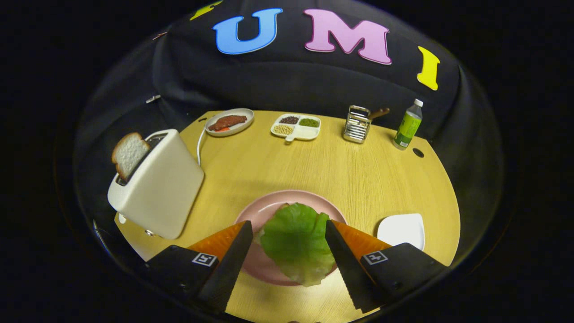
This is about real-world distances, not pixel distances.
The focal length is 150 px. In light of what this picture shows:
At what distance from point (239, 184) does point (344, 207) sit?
0.237 meters

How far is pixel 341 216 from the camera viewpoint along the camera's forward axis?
23.7cm

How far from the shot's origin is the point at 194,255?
6.1 centimetres

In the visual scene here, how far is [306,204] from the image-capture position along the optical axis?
10.85 inches

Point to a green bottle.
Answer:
(408,125)

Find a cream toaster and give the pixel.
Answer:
(159,186)

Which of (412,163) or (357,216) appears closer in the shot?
(357,216)

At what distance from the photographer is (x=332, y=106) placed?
1.910ft

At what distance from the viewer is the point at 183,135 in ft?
1.727

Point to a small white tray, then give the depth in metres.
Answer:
(402, 229), 0.214 metres

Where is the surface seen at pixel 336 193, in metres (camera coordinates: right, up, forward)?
(0.098, -0.065, 0.305)

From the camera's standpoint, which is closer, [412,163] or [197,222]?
[197,222]

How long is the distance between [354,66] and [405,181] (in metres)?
0.522

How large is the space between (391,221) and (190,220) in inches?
16.75

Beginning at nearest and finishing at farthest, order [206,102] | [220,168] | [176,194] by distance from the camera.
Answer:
[176,194] → [220,168] → [206,102]

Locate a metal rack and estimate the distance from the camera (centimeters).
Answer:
(357,124), 40.5 centimeters

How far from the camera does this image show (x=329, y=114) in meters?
0.619

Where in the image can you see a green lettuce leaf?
(296, 240)

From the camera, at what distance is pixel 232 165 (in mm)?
374

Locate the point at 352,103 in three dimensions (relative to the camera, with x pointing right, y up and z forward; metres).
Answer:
(0.270, 0.322, 0.551)

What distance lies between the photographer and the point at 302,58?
16.92 inches

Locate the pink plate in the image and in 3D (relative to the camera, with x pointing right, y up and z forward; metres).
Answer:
(269, 208), at (-0.040, -0.088, 0.261)

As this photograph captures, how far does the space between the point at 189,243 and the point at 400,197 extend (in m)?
0.488
